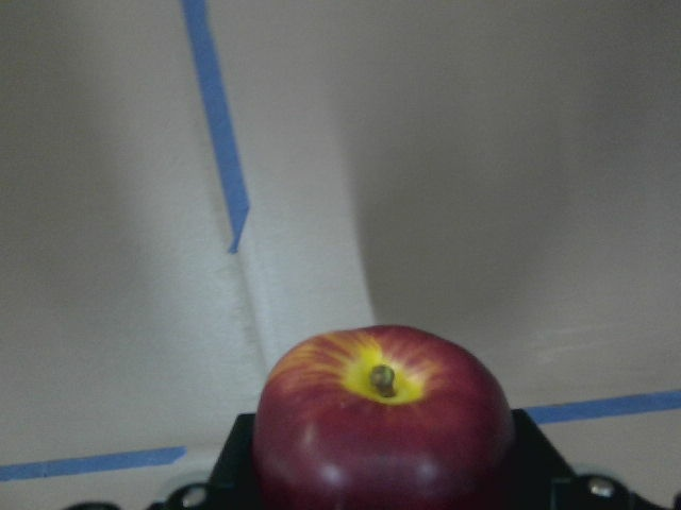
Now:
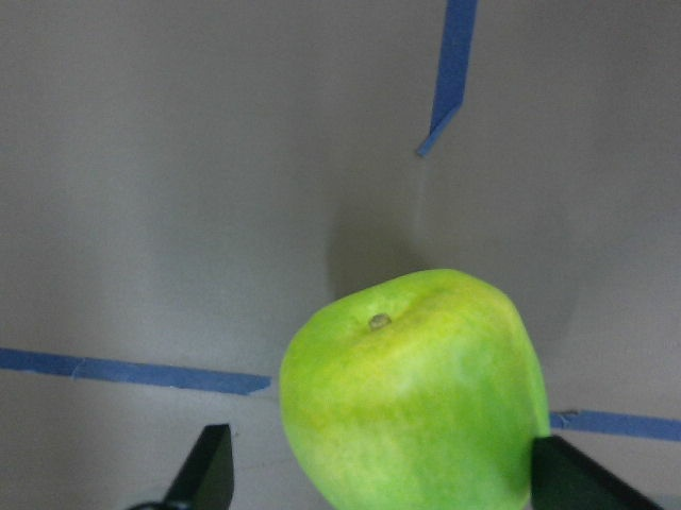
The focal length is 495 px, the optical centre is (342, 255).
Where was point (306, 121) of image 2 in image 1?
[141, 250]
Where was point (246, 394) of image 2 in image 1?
[171, 463]
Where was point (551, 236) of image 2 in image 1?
[356, 290]
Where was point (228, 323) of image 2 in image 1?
[139, 412]
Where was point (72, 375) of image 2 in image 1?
[44, 474]
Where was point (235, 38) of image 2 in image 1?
[70, 205]
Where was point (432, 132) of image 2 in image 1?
[234, 235]
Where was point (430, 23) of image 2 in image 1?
[203, 157]
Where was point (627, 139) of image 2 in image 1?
[386, 202]
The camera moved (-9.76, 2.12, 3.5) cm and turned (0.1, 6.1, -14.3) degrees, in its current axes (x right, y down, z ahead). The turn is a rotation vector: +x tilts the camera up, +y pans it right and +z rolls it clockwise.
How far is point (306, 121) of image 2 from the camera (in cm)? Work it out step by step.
Same point in image 1: (141, 250)
Lens distortion: small
Without the rotation = (141, 250) rotated by (-0.1, -6.1, 14.3) degrees = (85, 192)
Disparity in x = 85 - 306 = -221 px
Pixels from centre = 85 - 342 = -257 px
Depth = (focal length * move right - pixels from centre * move ahead) / disparity = (495 * (-9.76) - (-257) * 3.5) / (-221) = (-4831.2 - (-899.5)) / (-221) = -3931.7 / (-221) = 17.8 cm
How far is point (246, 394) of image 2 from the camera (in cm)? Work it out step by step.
Same point in image 1: (171, 463)
Lens distortion: small
Without the rotation = (171, 463) rotated by (-0.1, -6.1, 14.3) degrees = (60, 416)
Disparity in x = 60 - 246 = -186 px
Pixels from centre = 60 - 342 = -282 px
Depth = (focal length * move right - pixels from centre * move ahead) / disparity = (495 * (-9.76) - (-282) * 3.5) / (-186) = (-4831.2 - (-987)) / (-186) = -3844.2 / (-186) = 20.7 cm
